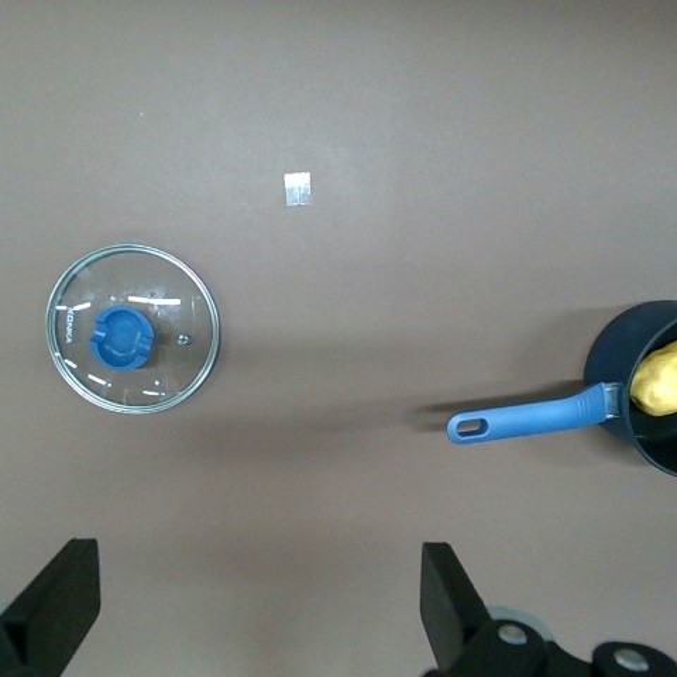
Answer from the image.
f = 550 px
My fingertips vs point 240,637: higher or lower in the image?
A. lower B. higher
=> B.
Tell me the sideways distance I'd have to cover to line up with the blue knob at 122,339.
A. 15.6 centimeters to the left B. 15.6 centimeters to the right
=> A.
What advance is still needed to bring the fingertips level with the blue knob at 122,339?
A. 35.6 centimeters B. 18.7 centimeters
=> A.
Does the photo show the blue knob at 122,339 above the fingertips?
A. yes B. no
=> A.
